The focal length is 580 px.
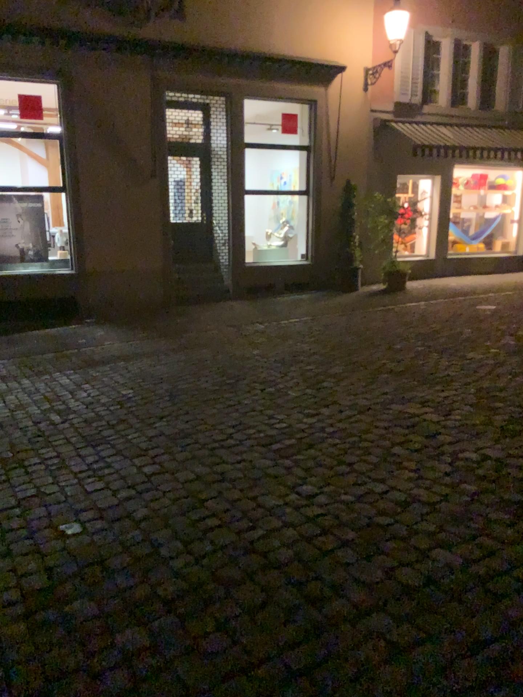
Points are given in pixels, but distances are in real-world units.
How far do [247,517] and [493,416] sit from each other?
226 centimetres

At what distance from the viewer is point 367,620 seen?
2.20 meters

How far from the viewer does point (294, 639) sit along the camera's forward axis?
6.96ft

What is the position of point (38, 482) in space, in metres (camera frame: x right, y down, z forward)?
(-1.41, 0.89, 3.65)

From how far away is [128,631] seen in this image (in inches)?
88.3

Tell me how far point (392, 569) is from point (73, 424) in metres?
3.05

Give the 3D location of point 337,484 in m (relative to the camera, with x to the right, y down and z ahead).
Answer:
(0.46, 0.85, 3.39)

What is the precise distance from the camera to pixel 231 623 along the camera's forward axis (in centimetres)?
224

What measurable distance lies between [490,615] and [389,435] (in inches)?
77.6

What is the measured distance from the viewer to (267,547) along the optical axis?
2.76m

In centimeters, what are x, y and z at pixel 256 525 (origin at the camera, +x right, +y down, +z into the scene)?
(-2, 95, 297)

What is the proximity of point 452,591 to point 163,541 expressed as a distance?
1.36 metres

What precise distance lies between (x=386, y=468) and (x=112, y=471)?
69.5 inches

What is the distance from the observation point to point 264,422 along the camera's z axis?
4551 mm

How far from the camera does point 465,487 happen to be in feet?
10.6

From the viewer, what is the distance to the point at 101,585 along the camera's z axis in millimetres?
2555

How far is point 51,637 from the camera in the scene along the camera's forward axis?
7.36ft
